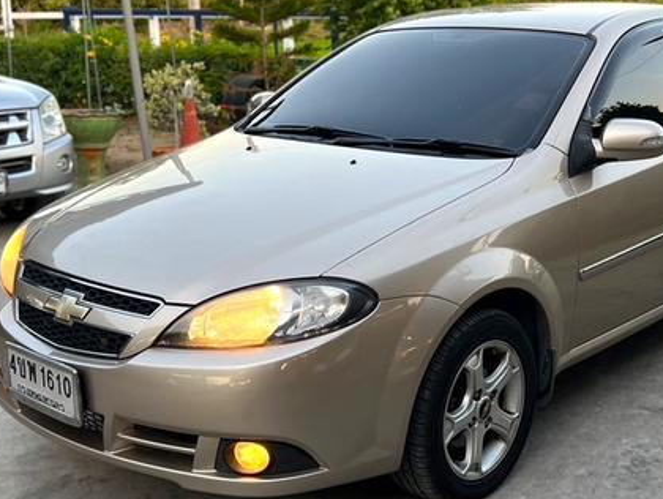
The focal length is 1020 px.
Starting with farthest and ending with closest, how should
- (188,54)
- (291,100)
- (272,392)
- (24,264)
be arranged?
(188,54)
(291,100)
(24,264)
(272,392)

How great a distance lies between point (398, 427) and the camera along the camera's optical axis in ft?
9.51

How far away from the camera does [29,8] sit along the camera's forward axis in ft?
93.3

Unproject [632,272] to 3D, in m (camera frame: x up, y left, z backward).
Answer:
(-0.09, -1.14, -3.78)

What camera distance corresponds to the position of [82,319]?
2.97 m

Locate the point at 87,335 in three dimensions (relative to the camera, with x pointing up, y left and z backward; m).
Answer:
(-0.24, 0.69, -2.98)

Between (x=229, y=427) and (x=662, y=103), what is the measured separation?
2.33 metres

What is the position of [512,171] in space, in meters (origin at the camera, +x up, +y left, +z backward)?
(0.26, -0.60, -3.33)

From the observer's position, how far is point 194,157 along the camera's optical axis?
4003mm

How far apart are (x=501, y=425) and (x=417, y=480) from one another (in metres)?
0.39

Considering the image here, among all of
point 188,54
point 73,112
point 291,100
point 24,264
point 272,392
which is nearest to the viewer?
point 272,392

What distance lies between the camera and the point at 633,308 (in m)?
3.87

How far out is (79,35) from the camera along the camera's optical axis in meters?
12.9

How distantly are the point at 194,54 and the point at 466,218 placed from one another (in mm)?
9975

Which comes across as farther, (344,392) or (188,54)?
(188,54)

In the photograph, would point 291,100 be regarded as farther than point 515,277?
Yes

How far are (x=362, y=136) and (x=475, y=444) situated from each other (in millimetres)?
1254

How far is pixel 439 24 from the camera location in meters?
4.42

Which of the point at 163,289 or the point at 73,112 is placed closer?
the point at 163,289

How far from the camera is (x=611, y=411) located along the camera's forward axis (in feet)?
12.9

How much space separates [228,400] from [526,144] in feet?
4.71

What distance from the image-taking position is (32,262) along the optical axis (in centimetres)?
329

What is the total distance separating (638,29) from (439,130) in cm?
107
